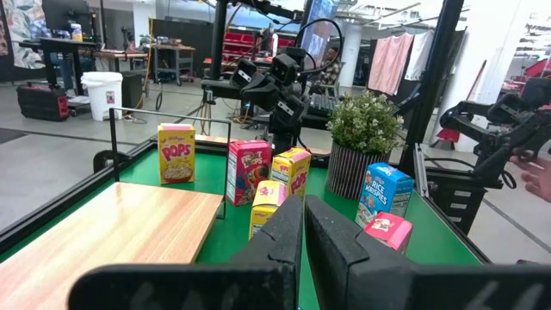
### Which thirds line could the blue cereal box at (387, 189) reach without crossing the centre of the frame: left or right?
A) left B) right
B

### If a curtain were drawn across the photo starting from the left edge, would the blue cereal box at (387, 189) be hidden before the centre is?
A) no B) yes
A

